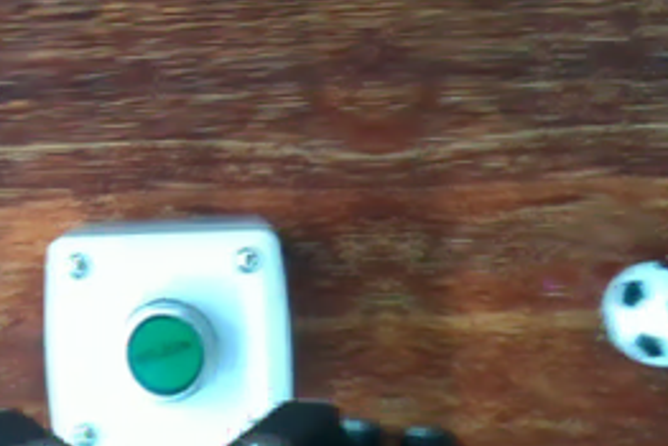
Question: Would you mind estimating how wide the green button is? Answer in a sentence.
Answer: A gripper closing on the green button needs an opening of about 2.2 centimetres.

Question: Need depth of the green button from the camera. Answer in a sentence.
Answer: Along the camera's viewing axis, the green button is 33.7 centimetres out.

